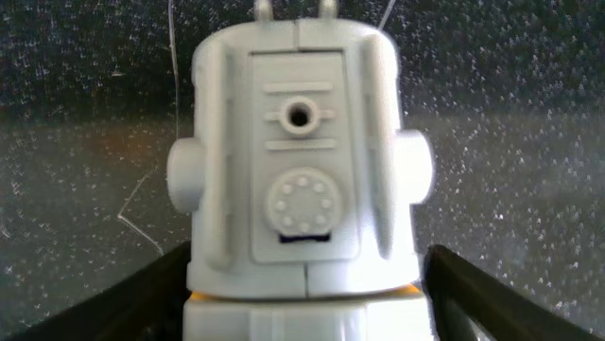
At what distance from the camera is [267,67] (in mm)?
74

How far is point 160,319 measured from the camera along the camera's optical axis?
2.51 inches

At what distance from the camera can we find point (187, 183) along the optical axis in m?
0.069

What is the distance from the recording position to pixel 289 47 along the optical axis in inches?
2.95

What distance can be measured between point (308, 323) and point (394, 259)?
0.023 meters

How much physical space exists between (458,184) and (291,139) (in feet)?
0.287

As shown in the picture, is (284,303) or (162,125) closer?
(284,303)

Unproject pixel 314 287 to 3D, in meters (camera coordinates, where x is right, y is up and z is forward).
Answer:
(0.004, -0.025, 0.065)

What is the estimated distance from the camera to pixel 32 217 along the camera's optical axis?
0.119m

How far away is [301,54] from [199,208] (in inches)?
1.75

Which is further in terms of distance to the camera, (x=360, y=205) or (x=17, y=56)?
(x=17, y=56)

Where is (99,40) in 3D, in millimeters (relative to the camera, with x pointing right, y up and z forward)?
(-89, 60, 138)

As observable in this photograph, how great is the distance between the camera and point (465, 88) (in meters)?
0.136

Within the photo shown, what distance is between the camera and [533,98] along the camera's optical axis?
136mm

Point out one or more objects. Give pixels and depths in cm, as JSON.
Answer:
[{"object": "toy truck", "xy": [302, 180], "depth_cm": 6.8}]

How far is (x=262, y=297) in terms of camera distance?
0.065 metres

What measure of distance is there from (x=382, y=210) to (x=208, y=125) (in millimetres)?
44
